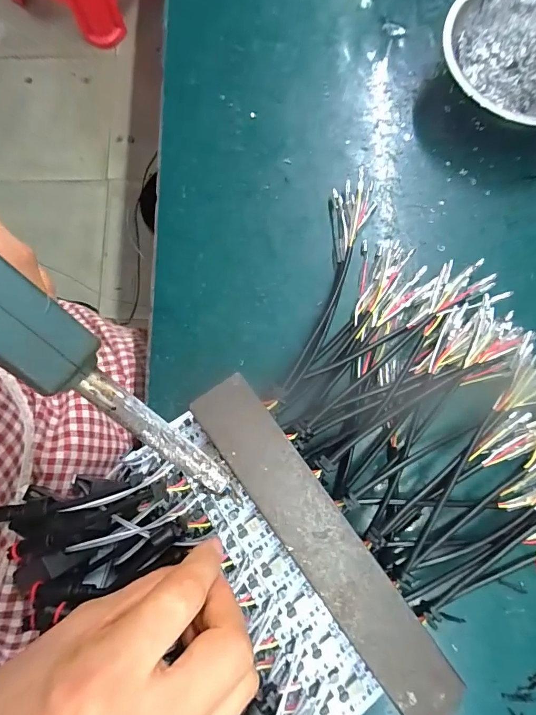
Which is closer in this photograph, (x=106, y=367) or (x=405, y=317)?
(x=405, y=317)

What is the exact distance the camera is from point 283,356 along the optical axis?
262 millimetres

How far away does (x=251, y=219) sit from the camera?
0.292 meters

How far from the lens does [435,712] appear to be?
19.3 cm

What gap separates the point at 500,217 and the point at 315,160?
141 mm

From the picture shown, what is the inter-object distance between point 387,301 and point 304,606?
0.190m

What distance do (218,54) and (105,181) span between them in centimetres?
91.0

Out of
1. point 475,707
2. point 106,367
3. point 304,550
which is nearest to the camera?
point 304,550

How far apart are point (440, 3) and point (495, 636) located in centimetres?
46.1

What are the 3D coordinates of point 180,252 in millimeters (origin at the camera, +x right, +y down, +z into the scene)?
(-63, -76, 290)

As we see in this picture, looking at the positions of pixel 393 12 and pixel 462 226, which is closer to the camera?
pixel 462 226

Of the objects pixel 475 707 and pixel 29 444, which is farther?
pixel 29 444

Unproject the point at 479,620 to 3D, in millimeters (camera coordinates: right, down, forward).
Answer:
(129, 160, 238)

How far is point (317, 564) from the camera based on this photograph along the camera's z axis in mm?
204

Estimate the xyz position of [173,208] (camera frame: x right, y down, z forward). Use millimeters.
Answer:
(-69, -110, 296)

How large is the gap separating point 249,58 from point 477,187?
0.656 ft

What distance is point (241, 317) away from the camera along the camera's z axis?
10.91 inches

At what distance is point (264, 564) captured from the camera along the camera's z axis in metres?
0.221

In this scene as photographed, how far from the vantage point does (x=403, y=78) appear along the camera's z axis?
30.6 cm

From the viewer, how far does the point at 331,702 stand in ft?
0.684

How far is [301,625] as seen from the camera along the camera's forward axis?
0.702 ft

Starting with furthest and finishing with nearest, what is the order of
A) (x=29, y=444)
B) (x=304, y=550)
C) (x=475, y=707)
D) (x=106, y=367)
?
(x=106, y=367) → (x=29, y=444) → (x=475, y=707) → (x=304, y=550)

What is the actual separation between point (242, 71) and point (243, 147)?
6.2 cm
